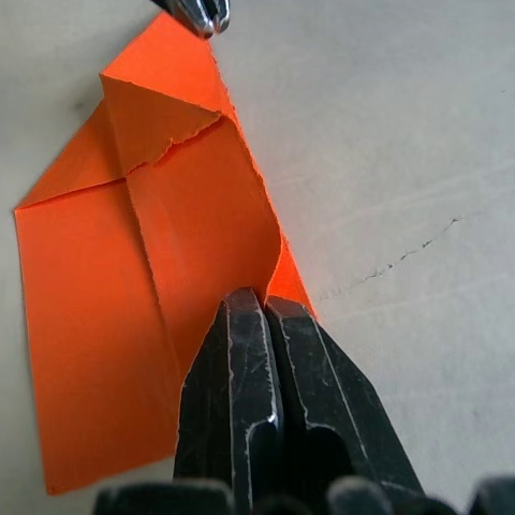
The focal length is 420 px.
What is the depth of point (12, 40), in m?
0.151
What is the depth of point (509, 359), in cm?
9.8
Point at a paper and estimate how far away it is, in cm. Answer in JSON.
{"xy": [150, 220], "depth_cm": 11.9}
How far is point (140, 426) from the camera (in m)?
0.098
